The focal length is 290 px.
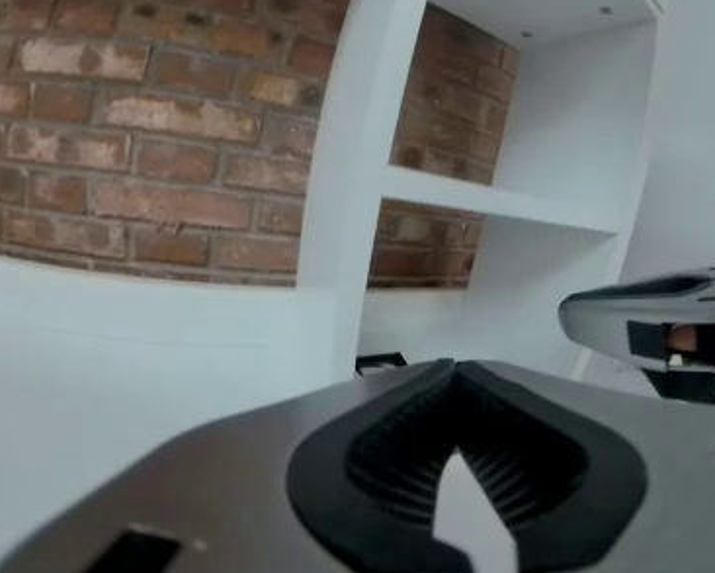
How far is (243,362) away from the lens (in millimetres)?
427

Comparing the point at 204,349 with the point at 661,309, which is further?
the point at 204,349

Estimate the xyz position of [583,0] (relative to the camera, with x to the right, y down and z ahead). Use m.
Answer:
(0.214, -0.296, 0.152)

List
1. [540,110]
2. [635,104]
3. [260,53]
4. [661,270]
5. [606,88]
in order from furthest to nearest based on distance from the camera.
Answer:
[661,270] → [260,53] → [540,110] → [606,88] → [635,104]

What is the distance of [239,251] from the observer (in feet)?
1.46

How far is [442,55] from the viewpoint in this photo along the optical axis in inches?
14.73

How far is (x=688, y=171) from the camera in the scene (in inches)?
11.53

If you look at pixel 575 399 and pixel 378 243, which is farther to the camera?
pixel 378 243

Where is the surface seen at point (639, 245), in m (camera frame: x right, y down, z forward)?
(0.567, -0.058, 0.419)

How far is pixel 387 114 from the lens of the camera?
12.5 cm

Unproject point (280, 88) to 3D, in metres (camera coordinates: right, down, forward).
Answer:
(-0.122, -0.260, 0.361)

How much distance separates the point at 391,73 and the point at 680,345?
0.19 metres

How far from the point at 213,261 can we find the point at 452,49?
50.3cm

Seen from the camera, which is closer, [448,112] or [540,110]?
[540,110]

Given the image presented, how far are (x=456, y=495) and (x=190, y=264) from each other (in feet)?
1.61

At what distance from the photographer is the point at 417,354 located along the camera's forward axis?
0.50m

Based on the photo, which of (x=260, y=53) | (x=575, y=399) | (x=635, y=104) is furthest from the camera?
(x=260, y=53)

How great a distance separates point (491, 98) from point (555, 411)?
1.805 ft

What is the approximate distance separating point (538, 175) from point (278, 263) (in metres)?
0.40

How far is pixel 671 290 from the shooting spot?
0.11 metres

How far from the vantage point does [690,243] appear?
316mm

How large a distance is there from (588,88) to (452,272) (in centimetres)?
40.4

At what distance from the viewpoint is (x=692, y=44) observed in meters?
0.20
